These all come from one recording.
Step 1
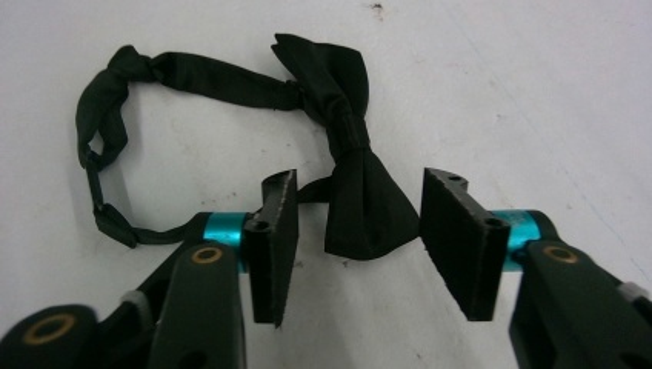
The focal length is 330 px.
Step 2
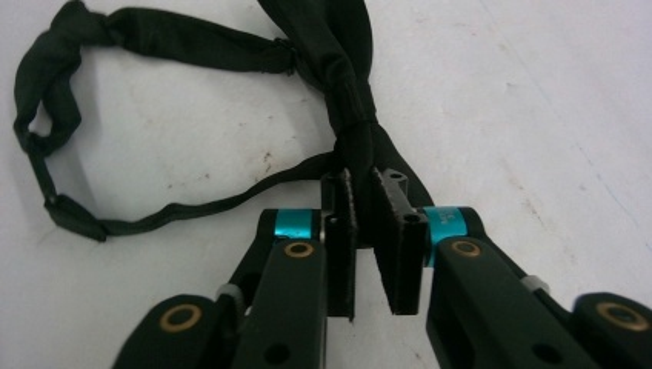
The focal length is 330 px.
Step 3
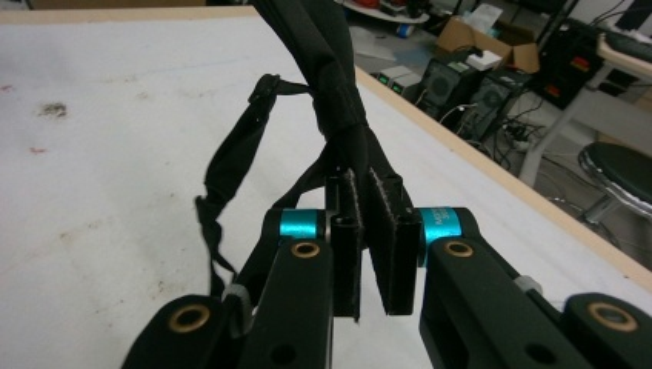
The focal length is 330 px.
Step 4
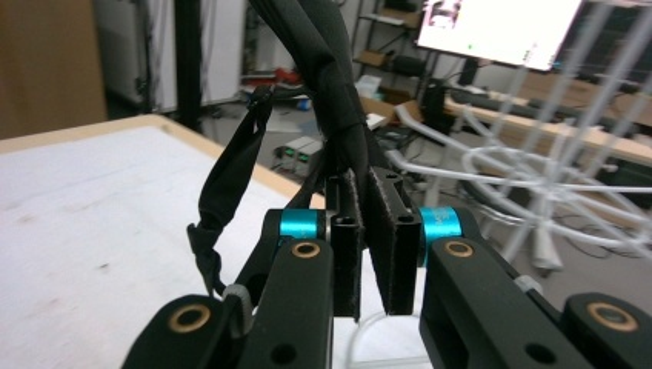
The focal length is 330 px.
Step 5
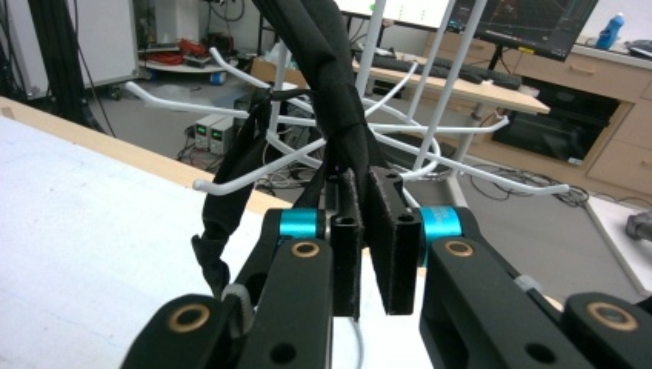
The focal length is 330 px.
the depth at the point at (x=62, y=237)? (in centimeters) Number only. 33.7
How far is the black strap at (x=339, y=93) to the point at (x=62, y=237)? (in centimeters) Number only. 36.9
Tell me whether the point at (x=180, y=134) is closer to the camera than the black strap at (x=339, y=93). no
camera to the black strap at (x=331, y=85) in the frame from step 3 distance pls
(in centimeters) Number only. 10.3
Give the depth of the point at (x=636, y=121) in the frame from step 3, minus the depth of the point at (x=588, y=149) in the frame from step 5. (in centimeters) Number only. -68.2
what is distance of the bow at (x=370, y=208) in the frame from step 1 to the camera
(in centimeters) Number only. 12.6
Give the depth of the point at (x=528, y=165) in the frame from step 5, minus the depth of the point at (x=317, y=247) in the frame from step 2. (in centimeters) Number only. 213.0
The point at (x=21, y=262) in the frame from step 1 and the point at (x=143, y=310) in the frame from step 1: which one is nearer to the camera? point at (x=143, y=310) in the frame from step 1
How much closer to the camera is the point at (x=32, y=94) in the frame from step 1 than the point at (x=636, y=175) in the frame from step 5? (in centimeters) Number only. 184.6
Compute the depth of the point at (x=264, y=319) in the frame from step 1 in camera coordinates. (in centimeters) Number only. 7.5
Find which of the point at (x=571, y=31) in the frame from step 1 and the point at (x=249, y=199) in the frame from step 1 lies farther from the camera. point at (x=571, y=31) in the frame from step 1
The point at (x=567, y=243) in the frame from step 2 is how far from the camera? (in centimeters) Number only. 12.8
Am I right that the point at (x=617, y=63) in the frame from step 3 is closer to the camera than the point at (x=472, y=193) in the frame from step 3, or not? no
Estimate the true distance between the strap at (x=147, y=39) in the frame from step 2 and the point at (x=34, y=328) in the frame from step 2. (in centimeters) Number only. 9.9
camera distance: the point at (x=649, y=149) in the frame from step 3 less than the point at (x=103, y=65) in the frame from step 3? no
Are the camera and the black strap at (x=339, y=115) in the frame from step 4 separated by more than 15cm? no
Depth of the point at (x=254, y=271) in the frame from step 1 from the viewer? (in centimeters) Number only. 7.3
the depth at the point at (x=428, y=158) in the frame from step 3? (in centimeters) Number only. 36.6
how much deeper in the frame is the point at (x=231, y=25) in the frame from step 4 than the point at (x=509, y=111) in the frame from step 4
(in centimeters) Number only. 90.5
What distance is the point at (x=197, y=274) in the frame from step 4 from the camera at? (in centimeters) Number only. 35.0
